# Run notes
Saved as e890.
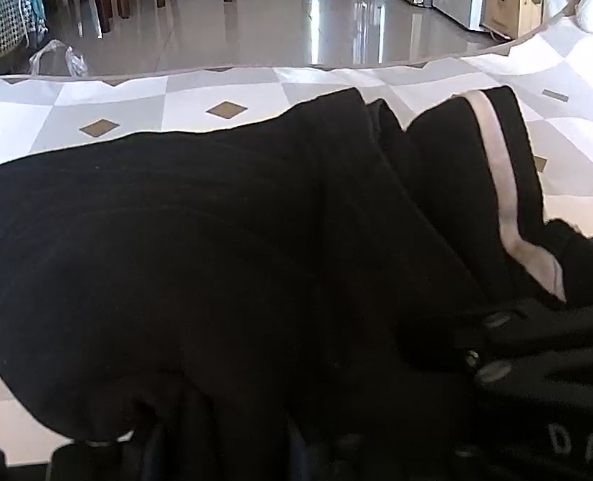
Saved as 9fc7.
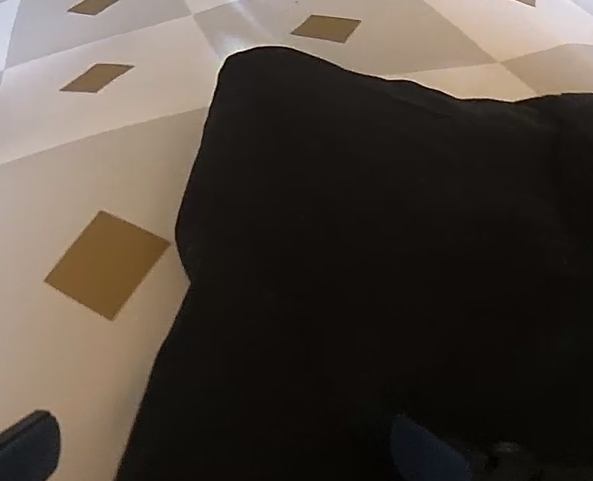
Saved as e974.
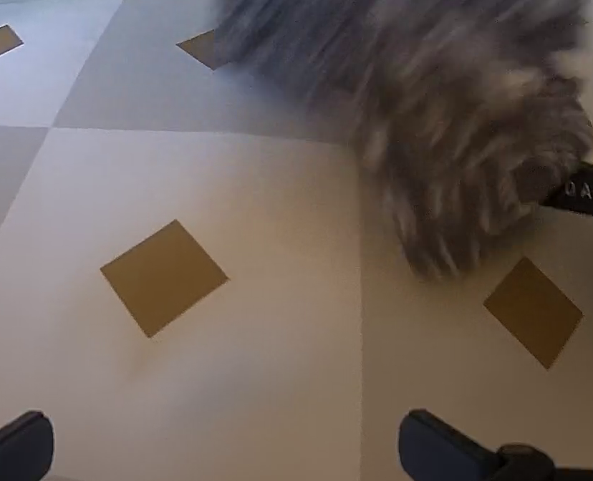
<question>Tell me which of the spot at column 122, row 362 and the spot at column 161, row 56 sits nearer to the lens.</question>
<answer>spot at column 122, row 362</answer>
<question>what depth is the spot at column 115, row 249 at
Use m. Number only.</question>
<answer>0.230</answer>
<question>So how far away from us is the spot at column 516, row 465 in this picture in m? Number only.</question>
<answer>0.087</answer>
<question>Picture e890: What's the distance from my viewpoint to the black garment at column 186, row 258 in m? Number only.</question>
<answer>0.136</answer>
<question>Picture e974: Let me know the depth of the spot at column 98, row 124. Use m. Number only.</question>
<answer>0.283</answer>
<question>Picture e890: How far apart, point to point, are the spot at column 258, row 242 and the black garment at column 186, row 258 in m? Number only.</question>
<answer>0.024</answer>
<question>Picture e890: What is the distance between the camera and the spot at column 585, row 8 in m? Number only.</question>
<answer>0.779</answer>
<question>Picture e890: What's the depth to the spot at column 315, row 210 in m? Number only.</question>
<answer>0.170</answer>
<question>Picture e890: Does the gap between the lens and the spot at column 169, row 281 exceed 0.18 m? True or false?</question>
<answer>false</answer>
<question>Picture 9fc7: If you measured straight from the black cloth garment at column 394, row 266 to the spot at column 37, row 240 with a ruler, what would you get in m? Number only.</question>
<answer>0.156</answer>
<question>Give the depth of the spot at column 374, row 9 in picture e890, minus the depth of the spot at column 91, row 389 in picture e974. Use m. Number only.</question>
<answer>2.465</answer>
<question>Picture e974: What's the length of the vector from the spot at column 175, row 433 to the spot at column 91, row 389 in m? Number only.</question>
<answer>0.037</answer>
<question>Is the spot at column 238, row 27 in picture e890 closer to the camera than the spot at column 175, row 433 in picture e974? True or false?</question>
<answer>false</answer>
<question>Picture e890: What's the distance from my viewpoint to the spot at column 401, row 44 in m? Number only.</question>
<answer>2.130</answer>
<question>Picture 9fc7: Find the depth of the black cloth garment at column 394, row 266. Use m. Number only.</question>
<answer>0.167</answer>
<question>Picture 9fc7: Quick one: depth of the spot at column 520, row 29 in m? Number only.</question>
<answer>0.348</answer>
